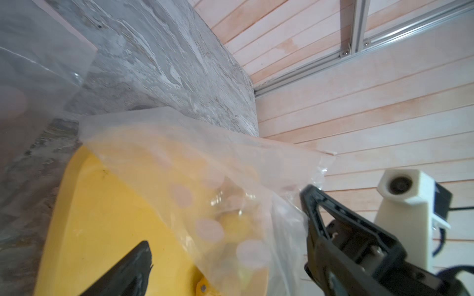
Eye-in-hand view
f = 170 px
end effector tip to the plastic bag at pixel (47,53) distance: 247 millimeters
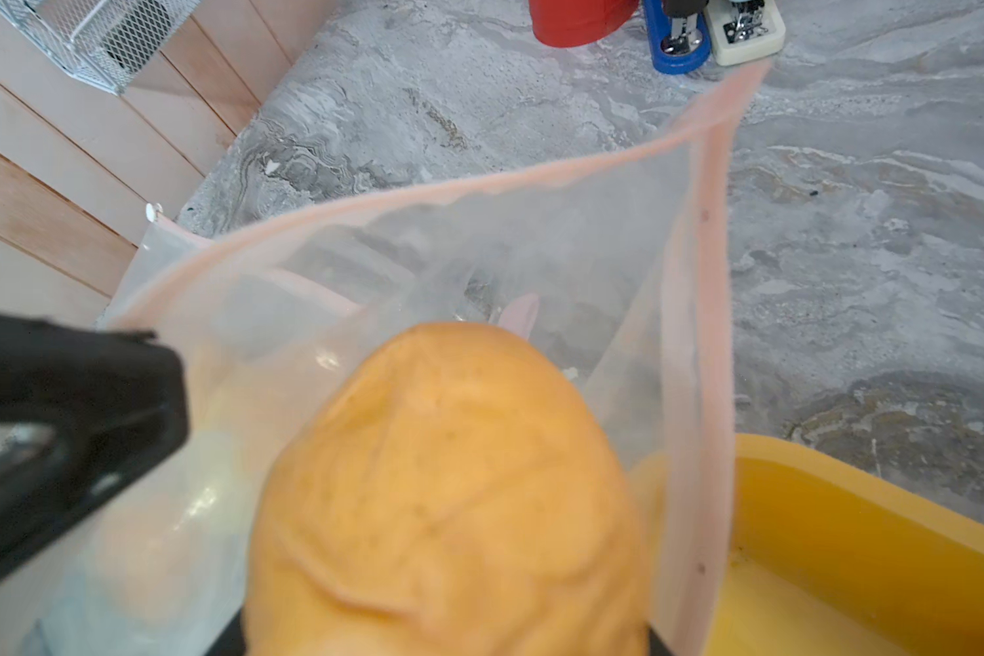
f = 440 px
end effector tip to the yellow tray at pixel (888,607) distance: 187 millimeters
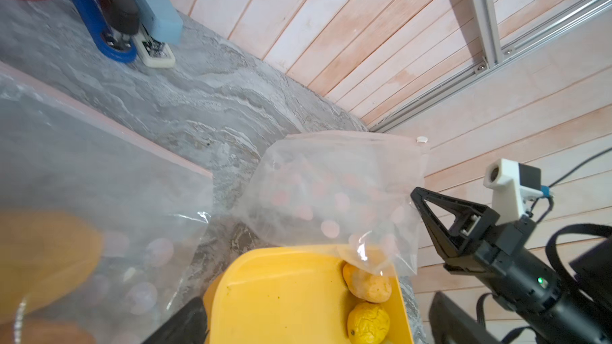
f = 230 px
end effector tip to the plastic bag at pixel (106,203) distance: 234 millimeters
